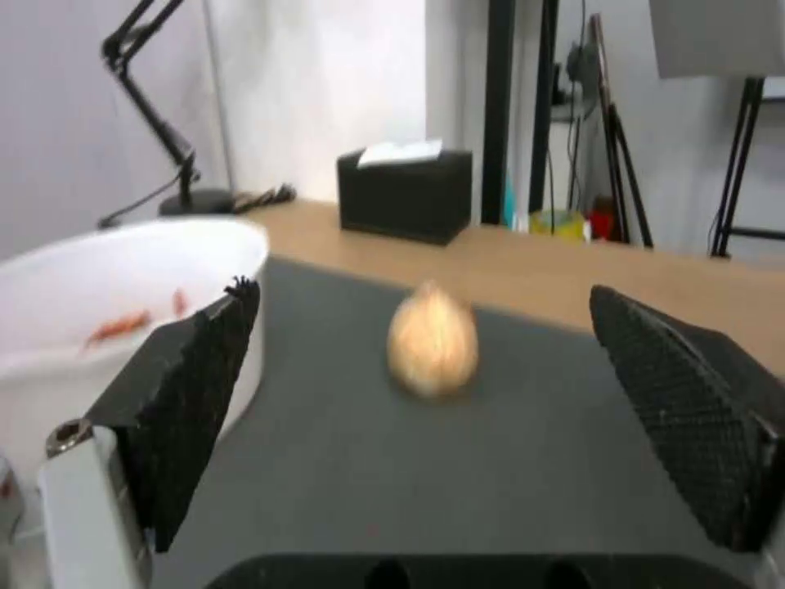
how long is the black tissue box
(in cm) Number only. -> 22.0
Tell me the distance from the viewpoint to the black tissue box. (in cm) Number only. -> 61.0
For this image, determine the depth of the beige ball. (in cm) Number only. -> 31.4
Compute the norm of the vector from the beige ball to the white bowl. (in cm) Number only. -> 31.7
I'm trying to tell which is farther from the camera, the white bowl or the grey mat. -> white bowl
